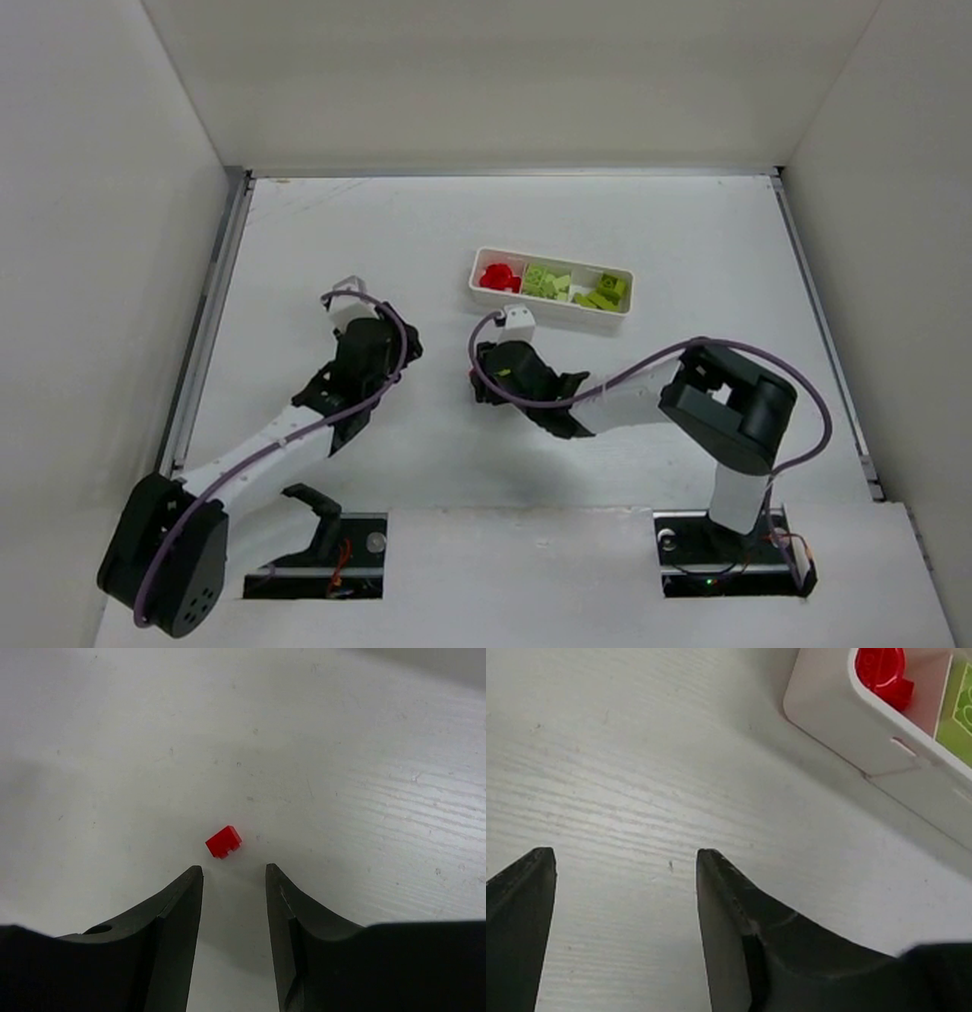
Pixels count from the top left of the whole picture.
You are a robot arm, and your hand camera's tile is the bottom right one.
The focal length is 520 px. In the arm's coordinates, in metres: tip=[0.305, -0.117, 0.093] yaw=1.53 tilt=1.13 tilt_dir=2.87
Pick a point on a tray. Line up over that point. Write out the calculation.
Tray: at (848, 705)
Spot straight below the gripper: (551, 875)
Error right in the image ~ 0.135 m
Error up in the image ~ 0.084 m
Image right, in the arm's axes = (cos(yaw), sin(yaw)) = (cos(1.53), sin(1.53)) = (0.041, 0.999)
Image up, in the arm's axes = (-sin(yaw), cos(yaw)) = (-0.999, 0.041)
Move = error right * image right + error up * image up = 0.135 * (0.041, 0.999) + 0.084 * (-0.999, 0.041) = (-0.078, 0.138) m
Target = tip + move = (0.305, -0.117) + (-0.078, 0.138) = (0.227, 0.021) m
Distance to move = sqrt((-0.078)**2 + 0.138**2) = 0.159 m
Lined up already (within 0.02 m)? 0.159 >= 0.02, so no
